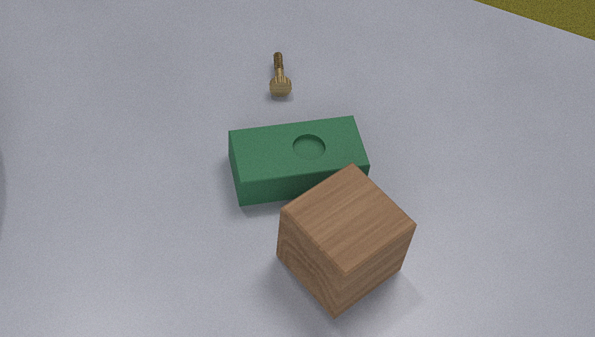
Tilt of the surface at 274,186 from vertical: 0 degrees
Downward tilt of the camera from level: 53 degrees
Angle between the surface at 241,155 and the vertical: 90 degrees
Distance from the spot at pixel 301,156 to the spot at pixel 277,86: 2 inches
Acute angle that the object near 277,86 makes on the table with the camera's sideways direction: 86 degrees
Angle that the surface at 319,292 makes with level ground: 90 degrees
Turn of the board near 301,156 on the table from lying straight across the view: 13 degrees
